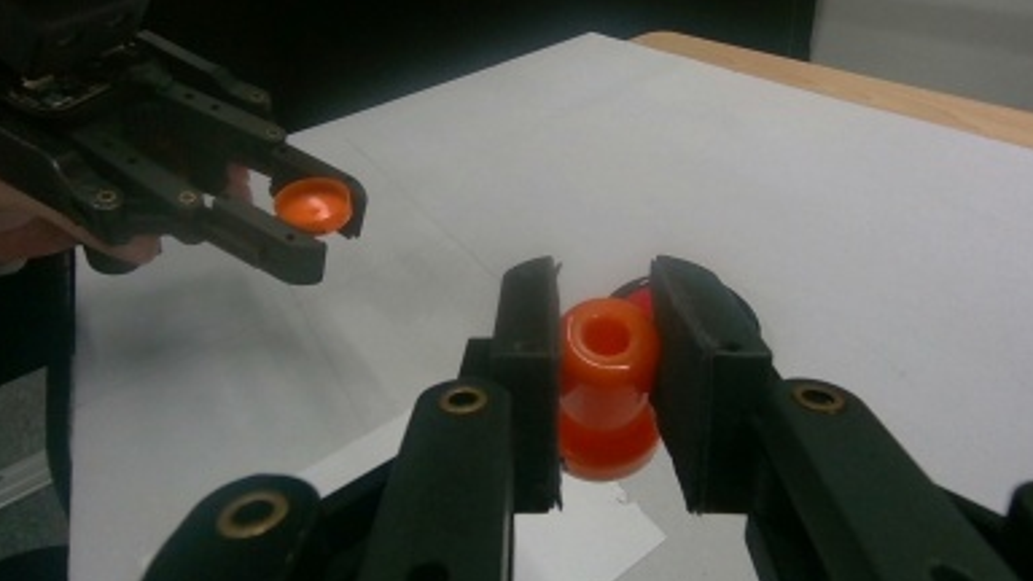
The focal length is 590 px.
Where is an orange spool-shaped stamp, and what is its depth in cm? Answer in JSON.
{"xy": [611, 345], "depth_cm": 9.2}
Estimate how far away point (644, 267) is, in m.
0.300
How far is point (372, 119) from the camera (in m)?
0.506
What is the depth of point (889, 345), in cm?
23.9
